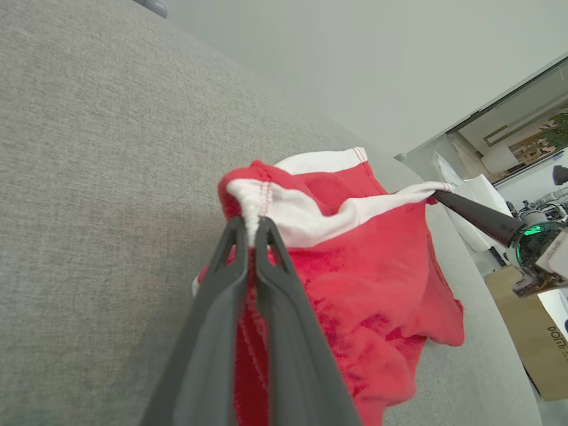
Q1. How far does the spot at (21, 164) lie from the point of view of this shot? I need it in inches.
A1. Depth: 4.4 in.

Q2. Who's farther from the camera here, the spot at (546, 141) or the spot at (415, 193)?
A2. I think the spot at (546, 141).

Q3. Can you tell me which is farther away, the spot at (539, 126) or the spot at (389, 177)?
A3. the spot at (539, 126)

